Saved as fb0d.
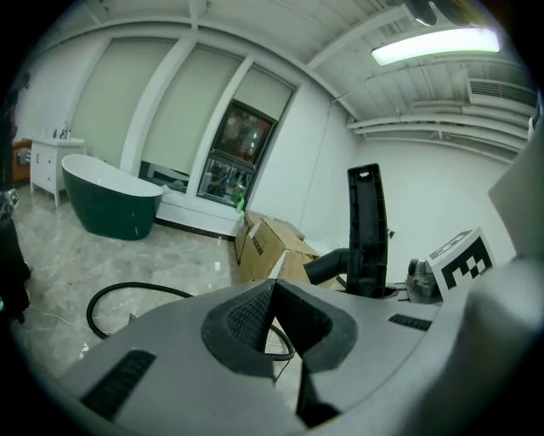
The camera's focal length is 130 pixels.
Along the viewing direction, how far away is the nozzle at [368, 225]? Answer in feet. 0.5
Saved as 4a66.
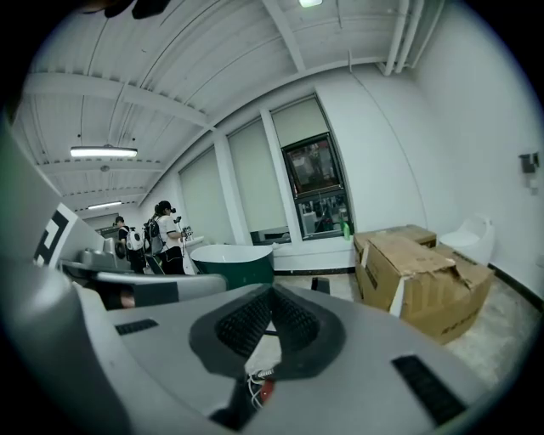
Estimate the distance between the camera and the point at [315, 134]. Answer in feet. 5.1
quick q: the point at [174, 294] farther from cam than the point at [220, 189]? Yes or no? no
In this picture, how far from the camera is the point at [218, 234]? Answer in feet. 7.9
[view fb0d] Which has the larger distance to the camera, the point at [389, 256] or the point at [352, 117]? point at [352, 117]
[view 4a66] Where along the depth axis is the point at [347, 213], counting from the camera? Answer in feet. 5.4
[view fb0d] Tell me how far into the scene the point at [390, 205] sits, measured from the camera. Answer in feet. 4.9
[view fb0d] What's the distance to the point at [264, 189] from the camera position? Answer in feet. 5.7
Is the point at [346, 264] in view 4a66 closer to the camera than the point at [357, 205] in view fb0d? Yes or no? no
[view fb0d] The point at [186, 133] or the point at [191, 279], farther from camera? point at [186, 133]
